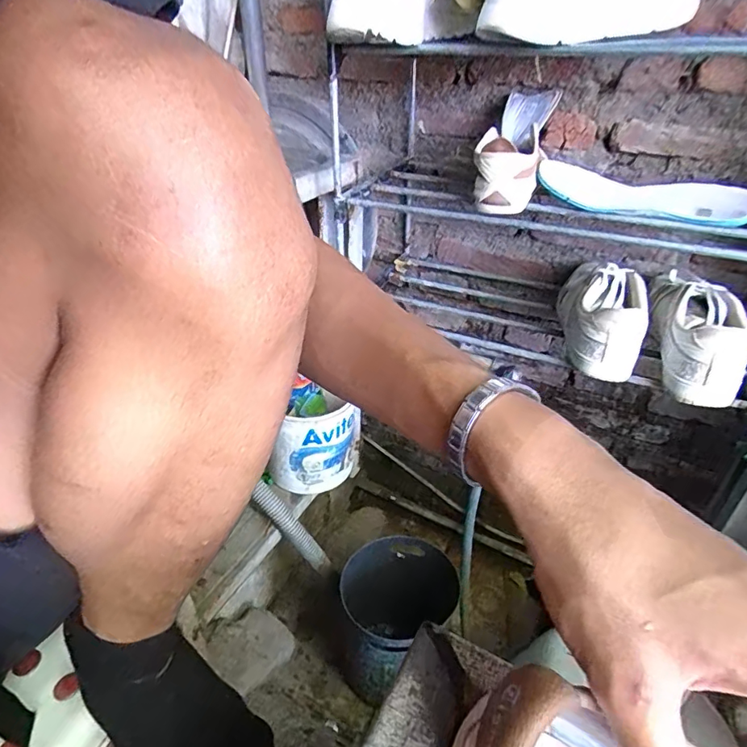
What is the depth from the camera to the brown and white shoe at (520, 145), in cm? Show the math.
Edge pixels: (525, 92), (491, 215)
Physical span across the view ~ 17.0 cm
Apparent span = sqrt((525 - 491)**2 + (215 - 92)**2) = 128 px
Focal length ~ 490 px
Distance from the camera = focal length * physical span / apparent span = 490 * 17.0 / 128 = 65.1 cm
